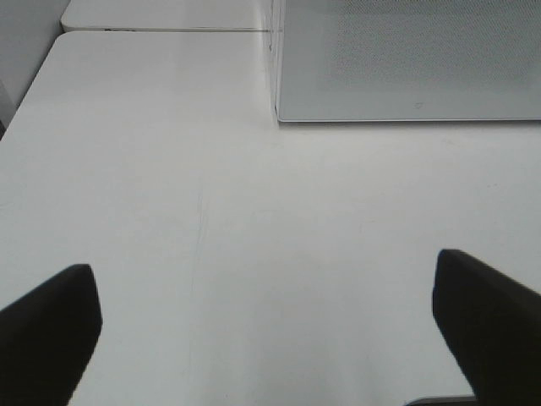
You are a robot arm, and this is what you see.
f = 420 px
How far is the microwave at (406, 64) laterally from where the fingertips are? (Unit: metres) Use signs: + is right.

0.160

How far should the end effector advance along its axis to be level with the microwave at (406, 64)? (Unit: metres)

0.386

